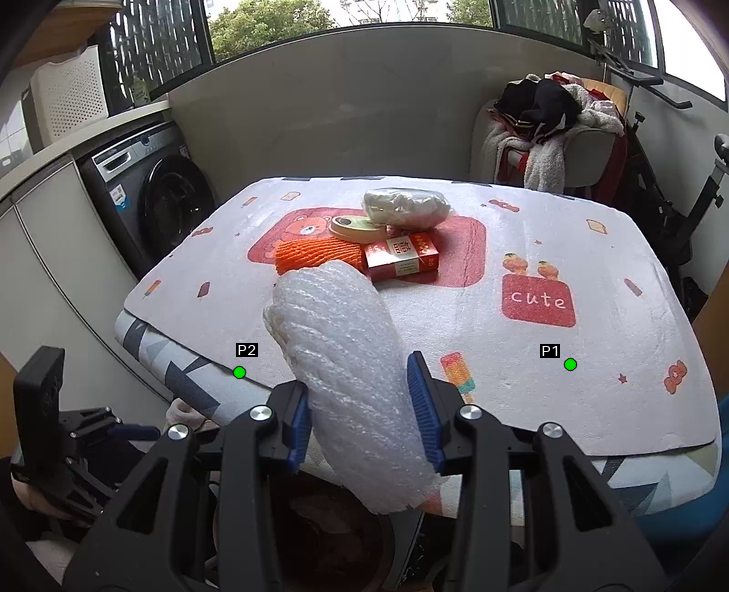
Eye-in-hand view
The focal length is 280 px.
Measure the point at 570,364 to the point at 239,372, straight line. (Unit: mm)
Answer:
Around 345 millimeters.
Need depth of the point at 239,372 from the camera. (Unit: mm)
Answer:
The camera is 277 millimeters from the point at 239,372.
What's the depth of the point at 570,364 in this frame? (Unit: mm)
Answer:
Close to 215 millimeters.
